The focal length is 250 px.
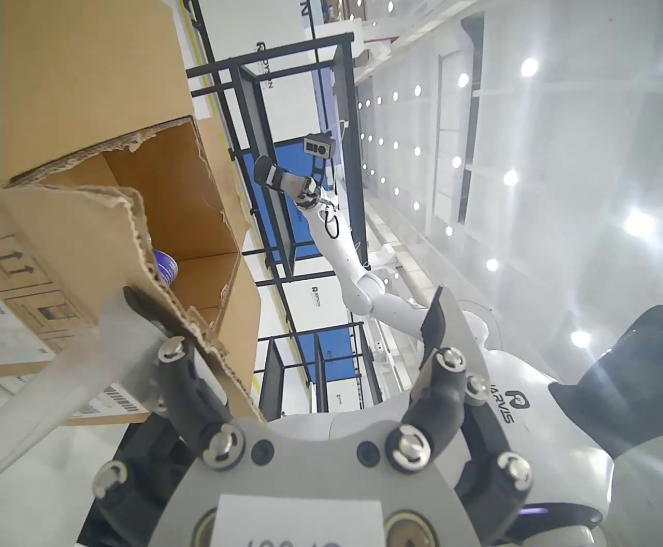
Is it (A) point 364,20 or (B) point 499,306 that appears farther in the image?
(B) point 499,306

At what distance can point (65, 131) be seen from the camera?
139 millimetres

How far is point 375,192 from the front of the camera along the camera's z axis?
6.208m

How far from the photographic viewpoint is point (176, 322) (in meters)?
0.093

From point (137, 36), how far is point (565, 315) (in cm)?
491.5

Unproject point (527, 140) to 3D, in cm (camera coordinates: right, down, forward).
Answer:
(285.5, -187.4, 317.2)

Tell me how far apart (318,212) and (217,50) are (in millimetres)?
2832

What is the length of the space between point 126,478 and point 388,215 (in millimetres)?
6327

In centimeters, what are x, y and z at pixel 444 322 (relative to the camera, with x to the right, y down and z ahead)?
(5.1, 1.8, 9.9)

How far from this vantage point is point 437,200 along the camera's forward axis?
4.897 m

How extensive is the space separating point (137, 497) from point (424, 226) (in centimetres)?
605.5

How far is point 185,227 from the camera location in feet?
1.418

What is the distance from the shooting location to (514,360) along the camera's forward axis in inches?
18.31

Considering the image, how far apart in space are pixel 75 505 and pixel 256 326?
1.050ft

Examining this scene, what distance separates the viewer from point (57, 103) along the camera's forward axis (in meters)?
0.131

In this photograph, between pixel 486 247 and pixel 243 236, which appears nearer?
pixel 243 236

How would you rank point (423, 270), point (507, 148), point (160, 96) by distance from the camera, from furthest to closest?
point (423, 270) > point (507, 148) > point (160, 96)

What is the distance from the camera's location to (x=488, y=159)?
378.4cm

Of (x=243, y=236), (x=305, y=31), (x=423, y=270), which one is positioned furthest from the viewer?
(x=423, y=270)

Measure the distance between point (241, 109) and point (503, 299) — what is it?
16.291 feet

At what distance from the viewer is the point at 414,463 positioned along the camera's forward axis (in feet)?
0.176

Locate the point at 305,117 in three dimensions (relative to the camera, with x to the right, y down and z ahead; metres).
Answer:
(-0.125, -1.716, 2.613)

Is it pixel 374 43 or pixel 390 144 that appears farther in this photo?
pixel 390 144
